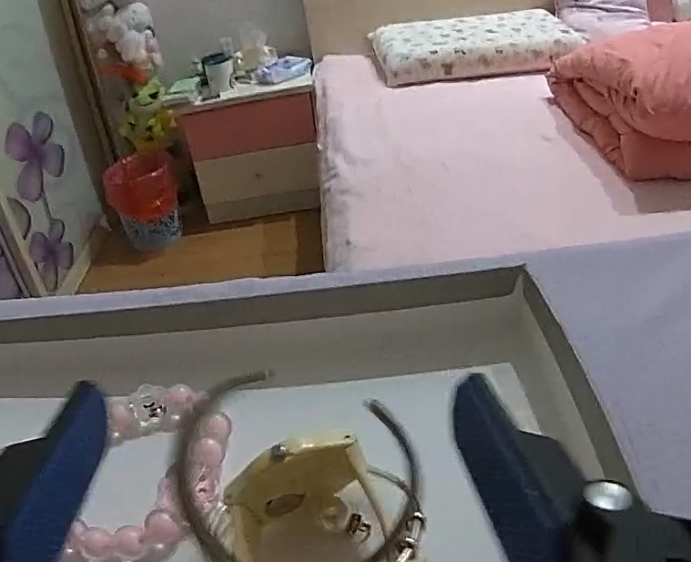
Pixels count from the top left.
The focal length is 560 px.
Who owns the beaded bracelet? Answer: I can't tell who owns it from the photo.
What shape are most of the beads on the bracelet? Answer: Round
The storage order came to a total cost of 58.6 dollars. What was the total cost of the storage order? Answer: 58.6 dollars
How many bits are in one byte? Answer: Eight bits
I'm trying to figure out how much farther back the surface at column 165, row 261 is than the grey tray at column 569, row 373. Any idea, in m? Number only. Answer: 1.63
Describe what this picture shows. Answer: A gripper is over a shallow box holding a pink beaded bracelet and other small accessories, with a bed and a nightstand in the background.
